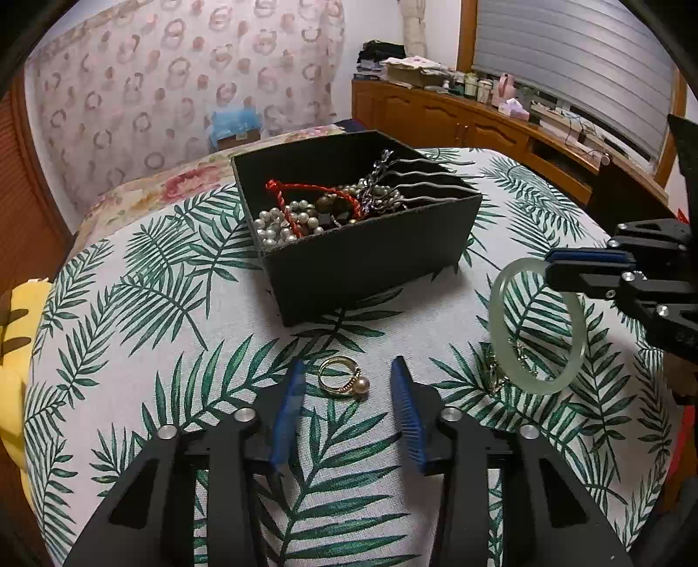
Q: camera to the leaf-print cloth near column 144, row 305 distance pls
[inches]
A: 6.0 inches
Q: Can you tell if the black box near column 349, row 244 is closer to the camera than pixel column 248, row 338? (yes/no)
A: yes
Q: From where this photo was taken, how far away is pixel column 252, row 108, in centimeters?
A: 150.5 centimeters
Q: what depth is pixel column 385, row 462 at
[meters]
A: 0.102 meters
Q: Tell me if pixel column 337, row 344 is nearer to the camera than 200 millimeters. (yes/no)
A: yes
